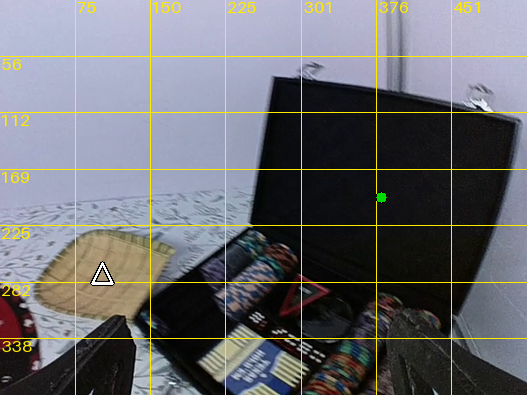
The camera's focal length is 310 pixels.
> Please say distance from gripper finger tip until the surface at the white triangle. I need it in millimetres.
My estimate: 390 millimeters.
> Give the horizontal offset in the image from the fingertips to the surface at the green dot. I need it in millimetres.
Roughly 131 millimeters to the right for the surface at the green dot.
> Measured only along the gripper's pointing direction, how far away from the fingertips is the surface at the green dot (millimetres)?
Estimated 206 millimeters.
